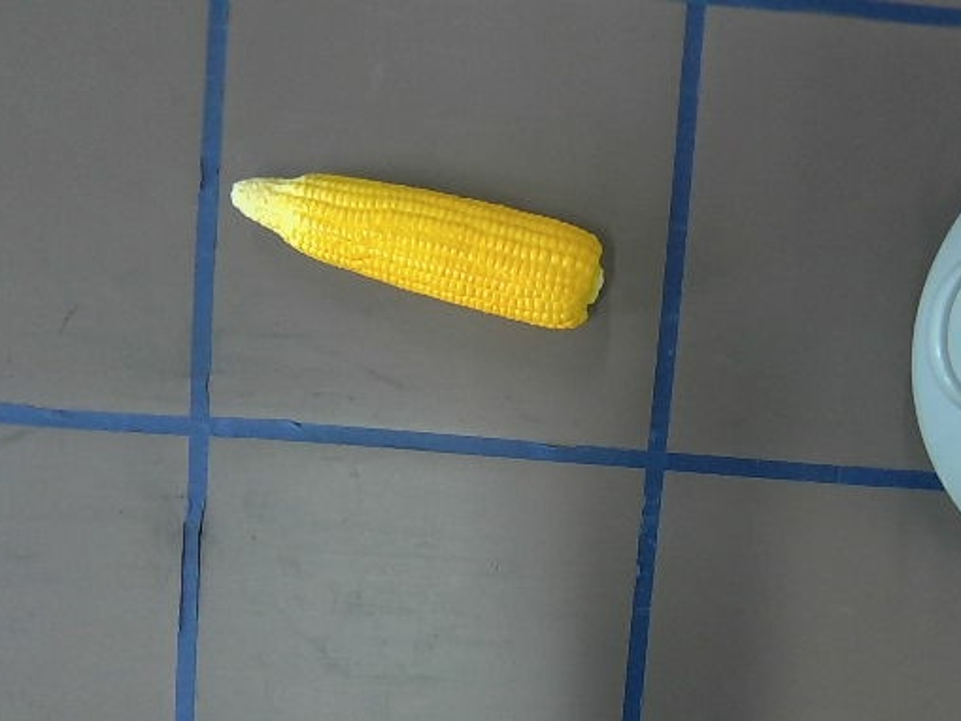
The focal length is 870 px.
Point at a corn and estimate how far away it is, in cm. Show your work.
Pixel: (423, 250)
Edge pixels: (231, 190), (600, 287)
Size in the image = sqrt((600 - 231)^2 + (287 - 190)^2) = 382 px
Actual size: about 18.3 cm
Depth = focal length * actual size / size in the image = 870 * 18.3 / 382 = 41.7 cm
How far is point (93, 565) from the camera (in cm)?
45.8
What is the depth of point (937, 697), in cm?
47.3
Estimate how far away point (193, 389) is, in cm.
45.1
